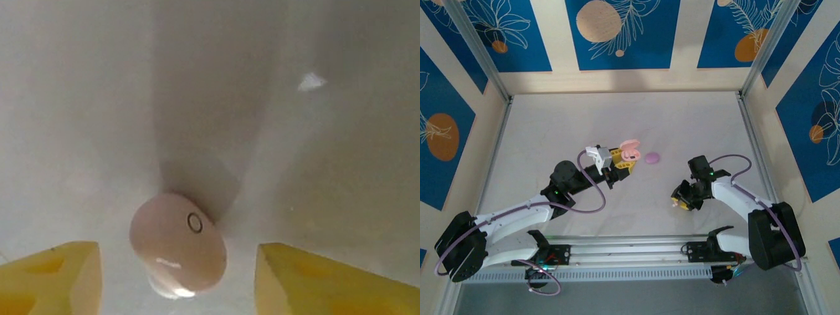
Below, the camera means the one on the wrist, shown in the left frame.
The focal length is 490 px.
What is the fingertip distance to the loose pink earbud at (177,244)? Close to 0.8 centimeters.
